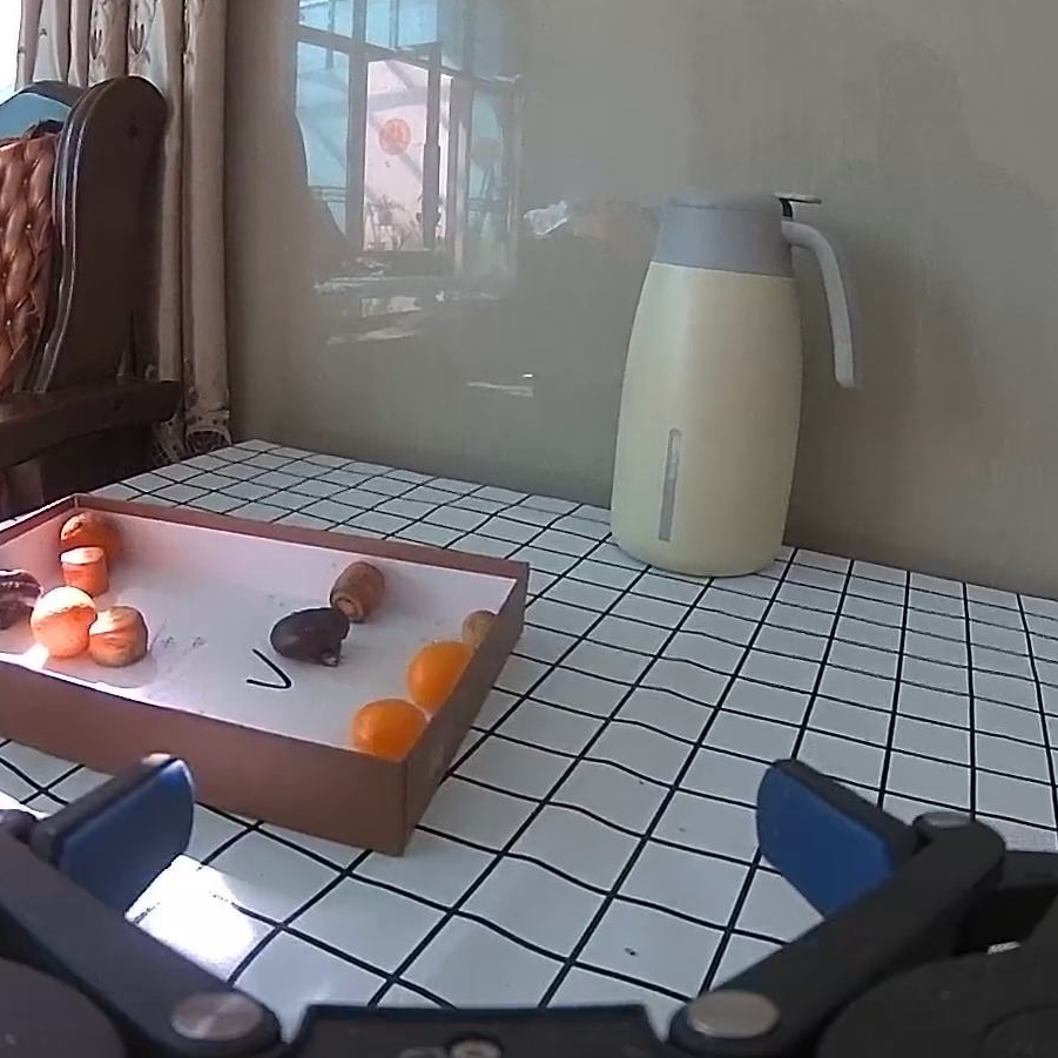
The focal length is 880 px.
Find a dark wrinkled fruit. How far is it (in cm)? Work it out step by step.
Location: (312, 633)
Opposite edges: (272, 627), (344, 638)
Size in pixels = √((344 - 272)² + (638 - 627)²) = 73 px
Actual size ≈ 4.0 cm
Depth = focal length · actual size / size in pixels = 880 · 4.0 / 73 = 48.2 cm
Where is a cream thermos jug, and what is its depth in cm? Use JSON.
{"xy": [718, 368], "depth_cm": 56.6}
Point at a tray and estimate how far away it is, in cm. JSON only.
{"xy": [267, 749], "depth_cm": 33.1}
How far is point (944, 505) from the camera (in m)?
0.637
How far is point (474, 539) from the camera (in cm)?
67.2
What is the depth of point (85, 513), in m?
0.558
